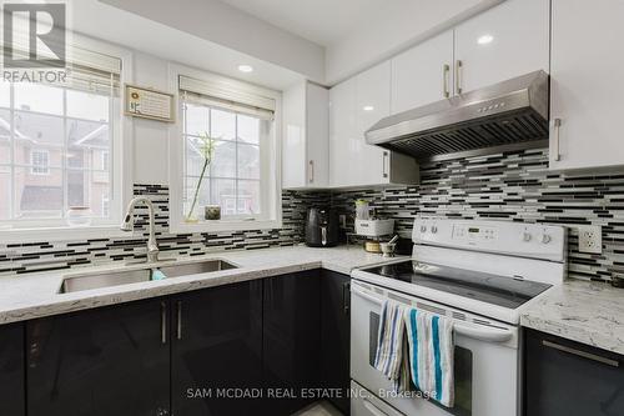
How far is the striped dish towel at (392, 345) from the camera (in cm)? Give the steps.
Opposite edges: (389, 300), (395, 389)
Physical size: about 36.5 cm
Size in pixels = sqrt((395 - 389)^2 + (389 - 300)^2) = 89 px
Focal length: about 290 px
Depth = focal length * physical size / size in pixels = 290 * 36.5 / 89 = 118.9 cm
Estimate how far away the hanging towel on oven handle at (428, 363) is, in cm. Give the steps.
Opposite edges: (427, 311), (430, 399)
Physical size: about 32.2 cm
Size in pixels = sqrt((430 - 427)^2 + (399 - 311)^2) = 88 px
Depth = focal length * physical size / size in pixels = 290 * 32.2 / 88 = 106.1 cm
